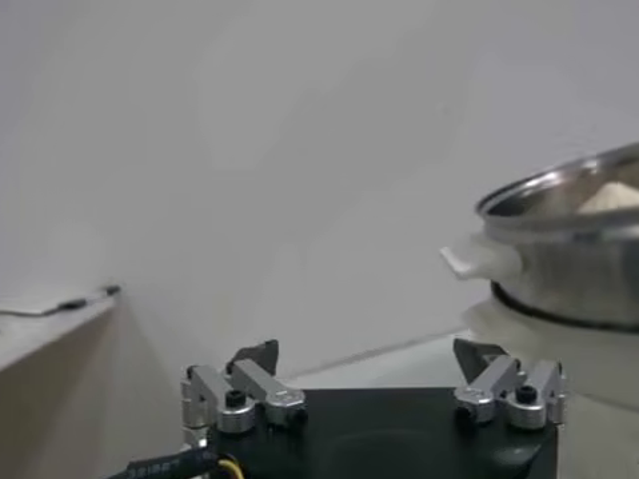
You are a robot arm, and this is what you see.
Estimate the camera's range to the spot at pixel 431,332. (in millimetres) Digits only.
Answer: 659
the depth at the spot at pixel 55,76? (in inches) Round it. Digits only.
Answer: 24
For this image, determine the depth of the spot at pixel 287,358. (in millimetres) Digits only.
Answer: 678
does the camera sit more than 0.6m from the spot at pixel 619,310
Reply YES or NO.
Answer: NO
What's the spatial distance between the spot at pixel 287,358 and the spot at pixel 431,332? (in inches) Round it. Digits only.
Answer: 9
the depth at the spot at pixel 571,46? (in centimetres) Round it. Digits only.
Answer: 57
